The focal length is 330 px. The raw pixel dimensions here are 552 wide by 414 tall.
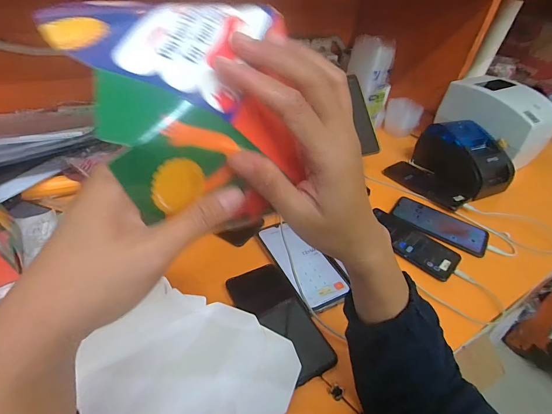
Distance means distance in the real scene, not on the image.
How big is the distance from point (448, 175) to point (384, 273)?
528 mm

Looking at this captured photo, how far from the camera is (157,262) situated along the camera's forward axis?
0.151 metres

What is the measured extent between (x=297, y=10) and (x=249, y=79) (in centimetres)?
112.4

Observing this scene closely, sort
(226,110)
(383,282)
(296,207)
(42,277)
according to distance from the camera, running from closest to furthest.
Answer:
(42,277)
(226,110)
(296,207)
(383,282)

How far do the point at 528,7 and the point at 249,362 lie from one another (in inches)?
65.17

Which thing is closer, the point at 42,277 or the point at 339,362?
the point at 42,277

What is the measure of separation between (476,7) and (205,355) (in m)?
0.894

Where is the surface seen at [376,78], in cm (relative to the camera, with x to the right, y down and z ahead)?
(22.8, -29.1, 73.9)

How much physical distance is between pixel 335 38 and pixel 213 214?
0.984m

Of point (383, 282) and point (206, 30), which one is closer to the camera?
point (206, 30)

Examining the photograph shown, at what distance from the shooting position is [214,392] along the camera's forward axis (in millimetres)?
324

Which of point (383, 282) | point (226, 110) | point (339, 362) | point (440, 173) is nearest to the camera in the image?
point (226, 110)

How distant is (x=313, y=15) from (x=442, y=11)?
436mm

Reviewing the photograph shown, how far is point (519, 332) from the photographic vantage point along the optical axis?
1140mm

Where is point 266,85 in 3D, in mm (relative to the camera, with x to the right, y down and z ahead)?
(-4, -60, 163)

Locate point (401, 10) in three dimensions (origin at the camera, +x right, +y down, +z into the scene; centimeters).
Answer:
(35.3, -55.0, 91.3)

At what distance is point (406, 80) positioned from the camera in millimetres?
974

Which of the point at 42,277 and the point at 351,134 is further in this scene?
the point at 351,134

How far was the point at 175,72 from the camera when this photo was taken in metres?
0.161

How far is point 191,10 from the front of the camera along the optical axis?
187 millimetres

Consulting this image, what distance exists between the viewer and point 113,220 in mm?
150

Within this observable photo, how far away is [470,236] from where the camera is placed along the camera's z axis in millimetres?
556

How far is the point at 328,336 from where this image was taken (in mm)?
404
